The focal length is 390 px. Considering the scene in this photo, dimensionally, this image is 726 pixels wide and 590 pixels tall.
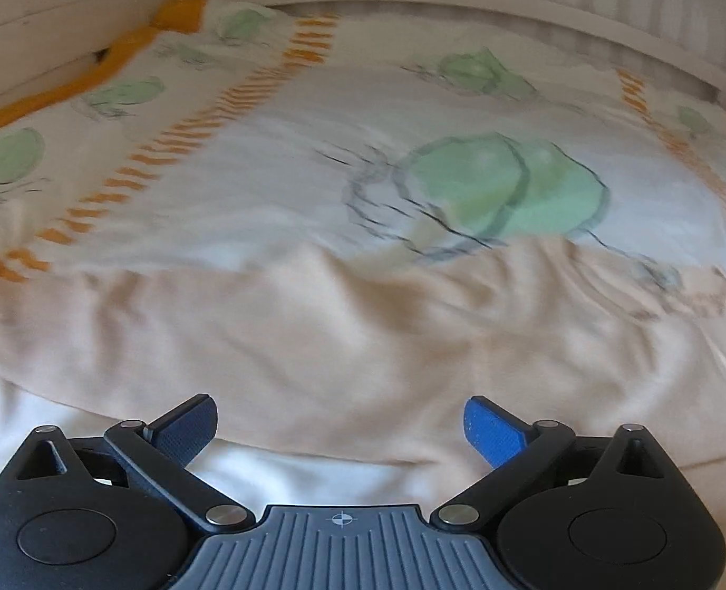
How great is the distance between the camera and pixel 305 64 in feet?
2.40

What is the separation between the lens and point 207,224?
11.69 inches

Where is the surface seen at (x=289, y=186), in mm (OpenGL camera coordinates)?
(-66, 100, -346)

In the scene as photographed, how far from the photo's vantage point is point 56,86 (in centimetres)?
57.1

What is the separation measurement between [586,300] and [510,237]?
8.8cm

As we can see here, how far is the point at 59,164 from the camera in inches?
14.62

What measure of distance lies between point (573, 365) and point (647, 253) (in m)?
0.17

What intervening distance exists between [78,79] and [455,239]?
0.86 m

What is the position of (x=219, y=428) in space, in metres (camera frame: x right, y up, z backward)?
(-0.067, -0.062, -0.167)

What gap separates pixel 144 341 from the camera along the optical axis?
0.20 metres

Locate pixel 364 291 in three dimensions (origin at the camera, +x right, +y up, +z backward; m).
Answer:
(0.001, 0.002, -0.235)

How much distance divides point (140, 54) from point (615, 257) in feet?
3.00

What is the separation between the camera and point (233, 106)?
53.8 cm

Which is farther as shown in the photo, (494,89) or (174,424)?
(494,89)

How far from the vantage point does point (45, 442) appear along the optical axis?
0.219ft

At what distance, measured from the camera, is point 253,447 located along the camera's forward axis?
0.529 feet

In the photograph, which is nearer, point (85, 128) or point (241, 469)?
point (241, 469)

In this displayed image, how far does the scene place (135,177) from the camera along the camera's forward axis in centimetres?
37.9

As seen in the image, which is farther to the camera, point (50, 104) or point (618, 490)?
point (50, 104)

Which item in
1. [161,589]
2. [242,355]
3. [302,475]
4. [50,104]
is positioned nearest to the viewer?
[161,589]

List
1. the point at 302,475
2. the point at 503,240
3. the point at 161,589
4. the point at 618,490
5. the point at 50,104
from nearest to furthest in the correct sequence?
1. the point at 161,589
2. the point at 618,490
3. the point at 302,475
4. the point at 503,240
5. the point at 50,104

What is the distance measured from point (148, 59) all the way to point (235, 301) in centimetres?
73.0

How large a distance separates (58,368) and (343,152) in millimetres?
342
